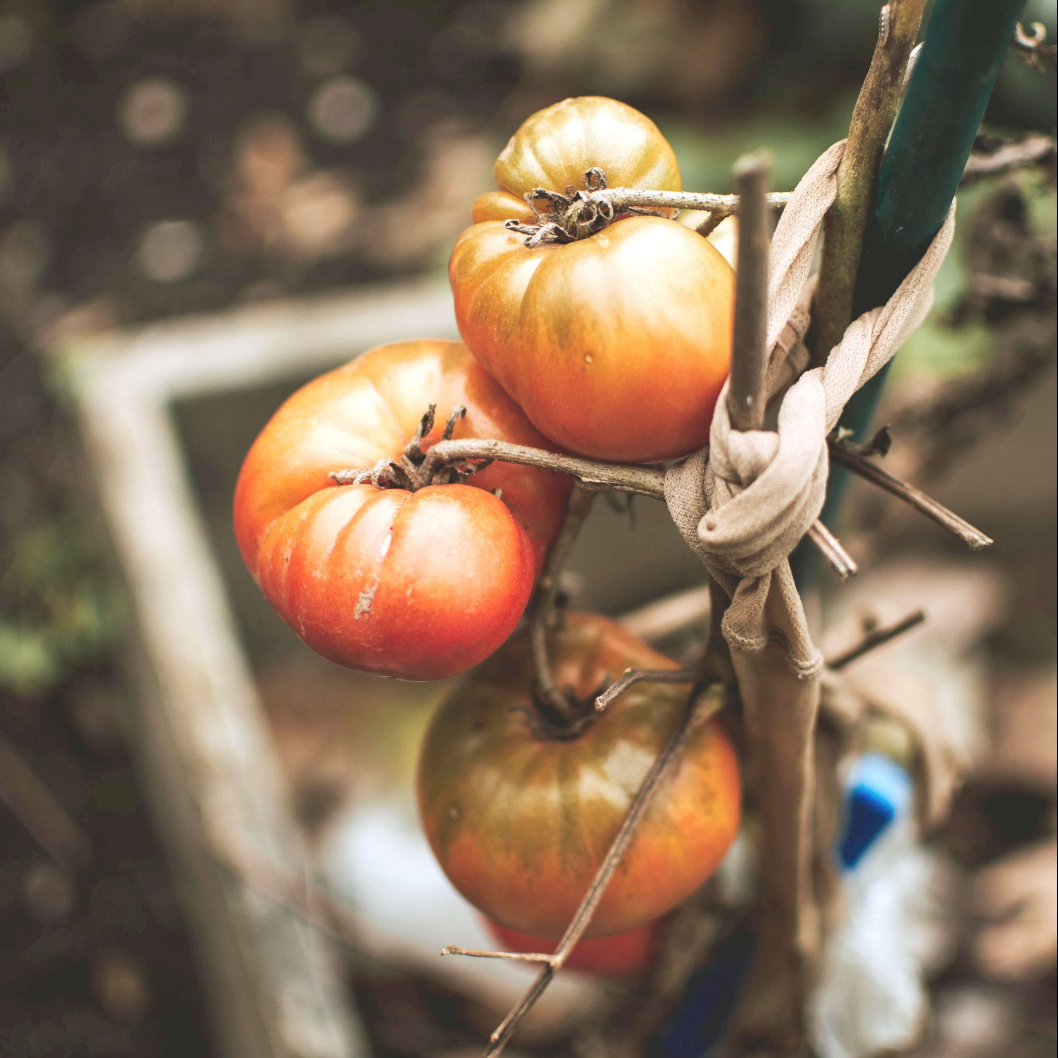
Between the red ripe tomato at pixel (x=598, y=294) and the yellow-green tomato at pixel (x=574, y=788), the greater distance from the camera belongs to the yellow-green tomato.
The range from the camera to the blue plastic object at pixel (x=872, y=804) is 44 cm.
Of point (x=686, y=300) and point (x=699, y=708), the one sitting further away is point (x=699, y=708).
The photo places point (x=1054, y=174) at a depth of 38 cm.
The estimated depth of point (x=572, y=876) from the camera is 33 cm.
As the crow flies, the yellow-green tomato at pixel (x=574, y=788) to the red ripe tomato at pixel (x=598, y=294) is 13 cm.
